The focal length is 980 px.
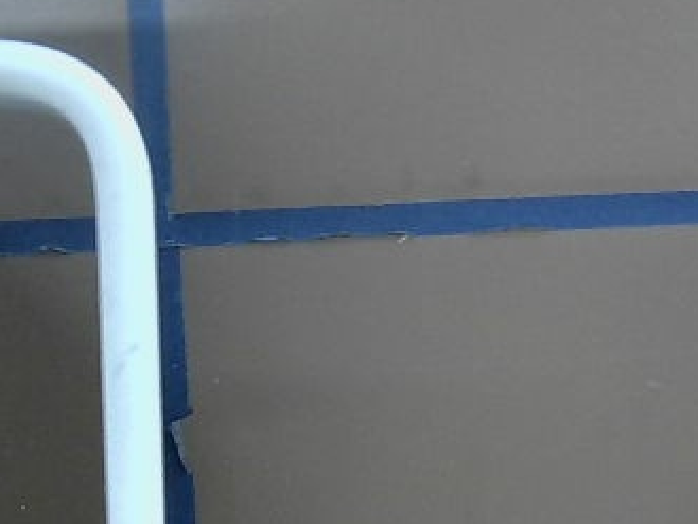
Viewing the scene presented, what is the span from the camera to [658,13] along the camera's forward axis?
292 millimetres

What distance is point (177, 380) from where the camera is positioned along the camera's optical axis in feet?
0.92

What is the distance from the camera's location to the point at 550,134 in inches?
11.40

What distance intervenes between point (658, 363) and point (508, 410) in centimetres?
4.8

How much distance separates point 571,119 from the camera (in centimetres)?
29.0

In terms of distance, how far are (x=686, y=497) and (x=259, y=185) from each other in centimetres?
15.8

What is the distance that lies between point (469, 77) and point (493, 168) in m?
0.03

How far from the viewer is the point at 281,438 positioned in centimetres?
28.4

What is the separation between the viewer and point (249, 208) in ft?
0.93

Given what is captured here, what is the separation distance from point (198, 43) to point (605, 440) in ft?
0.55

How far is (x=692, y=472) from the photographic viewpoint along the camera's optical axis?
29.3cm

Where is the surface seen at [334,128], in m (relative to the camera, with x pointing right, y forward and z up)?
(-0.004, 0.285, 0.038)

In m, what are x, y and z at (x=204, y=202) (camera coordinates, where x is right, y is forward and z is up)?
(-0.041, 0.282, 0.017)

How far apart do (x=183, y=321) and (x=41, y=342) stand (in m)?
0.04

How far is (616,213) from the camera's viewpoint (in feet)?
0.95

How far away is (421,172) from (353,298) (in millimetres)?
41

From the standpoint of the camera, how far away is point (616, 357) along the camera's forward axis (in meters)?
0.29

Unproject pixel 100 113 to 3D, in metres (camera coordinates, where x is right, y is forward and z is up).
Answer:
(-0.036, 0.144, 0.022)
